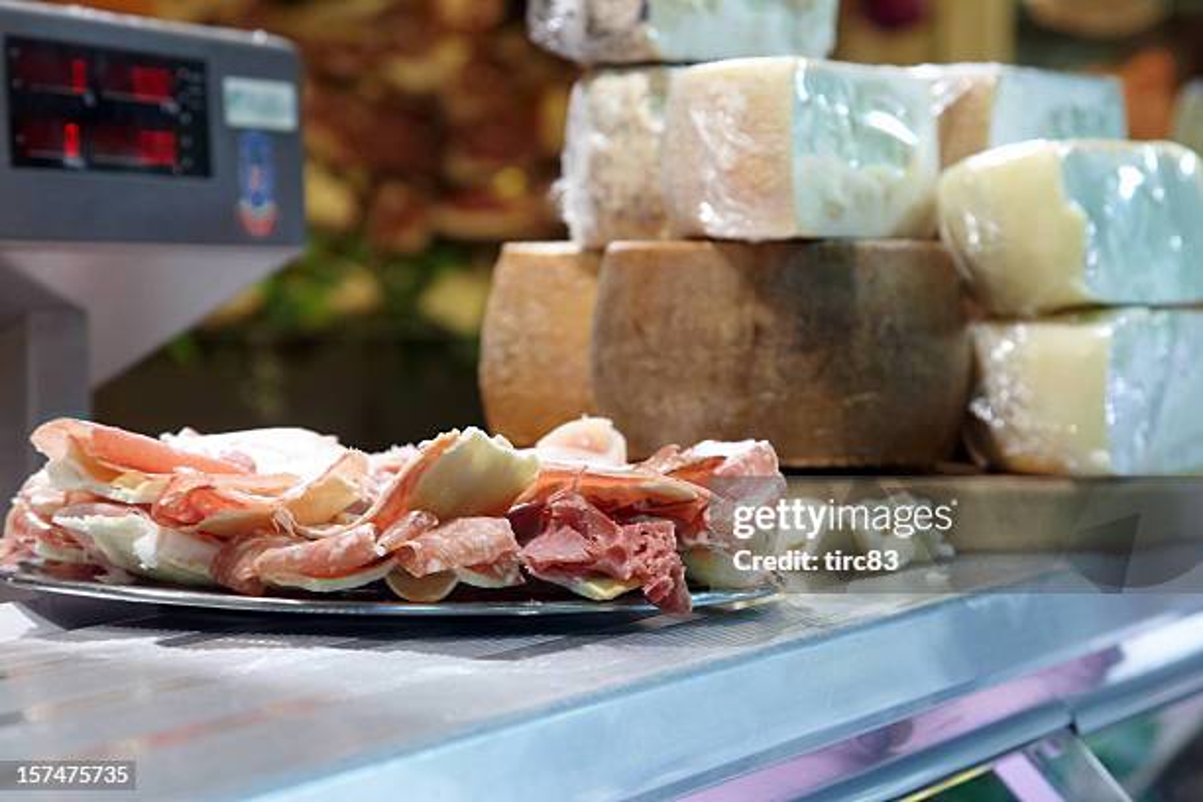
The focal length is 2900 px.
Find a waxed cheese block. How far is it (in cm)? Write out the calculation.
Pixel: (785, 350)
Opposite edges: (596, 335), (970, 362)
Size in pixels = √((970 − 596)² + (362 − 335)²) = 375 px
Actual size ≈ 21.6 cm
Depth = focal length × actual size / size in pixels = 2900 × 21.6 / 375 = 167.0 cm
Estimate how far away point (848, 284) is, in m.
1.671
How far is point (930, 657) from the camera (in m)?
1.368
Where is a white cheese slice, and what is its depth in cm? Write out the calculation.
Pixel: (801, 150)
Opposite edges: (665, 146), (938, 156)
Size in pixels = √((938 − 665)² + (156 − 146)²) = 273 px
Actual size ≈ 15.5 cm
Depth = focal length × actual size / size in pixels = 2900 × 15.5 / 273 = 164.7 cm
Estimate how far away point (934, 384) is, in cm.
169.6
